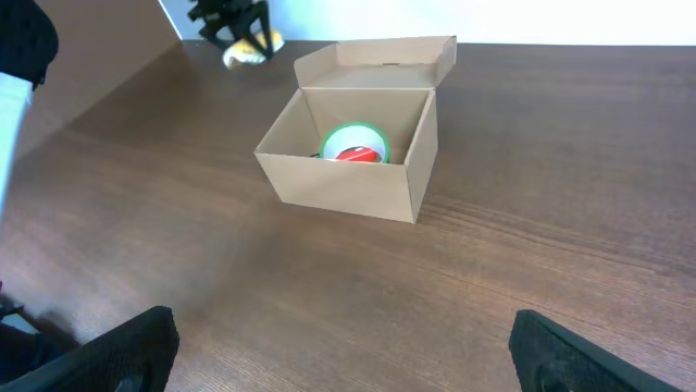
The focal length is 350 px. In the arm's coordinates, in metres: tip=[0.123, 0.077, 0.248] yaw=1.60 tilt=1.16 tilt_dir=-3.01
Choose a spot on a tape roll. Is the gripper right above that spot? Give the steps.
Tape roll: at (353, 135)
Going straight down, the gripper lands: below the image
Offset right in the image ≈ -0.038 m
Offset up in the image ≈ 0.331 m
Image right, in the arm's axes = (cos(yaw), sin(yaw)) = (cos(1.60), sin(1.60)) = (-0.029, 1.000)
Image up, in the arm's axes = (-sin(yaw), cos(yaw)) = (-1.000, -0.029)
Move = offset right * image right + offset up * image up = -0.038 * (-0.029, 1.000) + 0.331 * (-1.000, -0.029) = (-0.330, -0.048) m
Goal = tip + move = (0.123, 0.077) + (-0.330, -0.048) = (-0.207, 0.029) m
Distance to move = sqrt((-0.330)^2 + (-0.048)^2) = 0.333 m
Lined up (within 0.02 m)? 0.333 >= 0.02, so no
